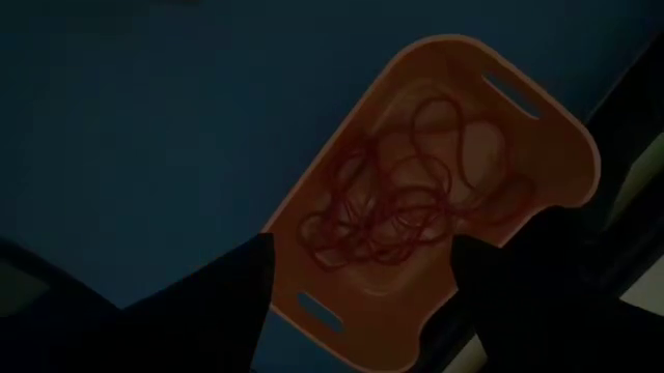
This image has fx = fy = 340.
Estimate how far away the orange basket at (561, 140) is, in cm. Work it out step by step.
Actual span ≈ 15.3 cm
Edges: (314, 340), (531, 80)
Apparent span = √((531 - 314)² + (340 - 80)²) = 339 px
Distance = focal length · actual span / apparent span = 340 · 15.3 / 339 = 15.3 cm
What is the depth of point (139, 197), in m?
0.23
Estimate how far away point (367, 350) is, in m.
0.17
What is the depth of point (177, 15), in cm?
19.3
